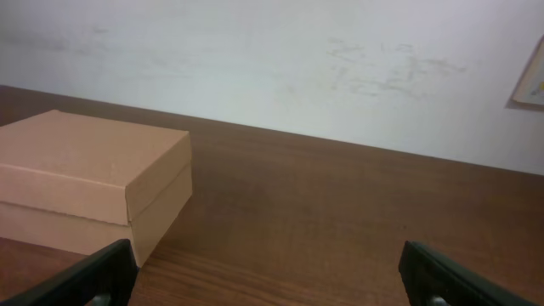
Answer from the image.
Prompt: Hey, is the box at <97, 187> within 30 centimeters of your fingertips right now? Write 1 for yes and 0 for no.
Response: 1

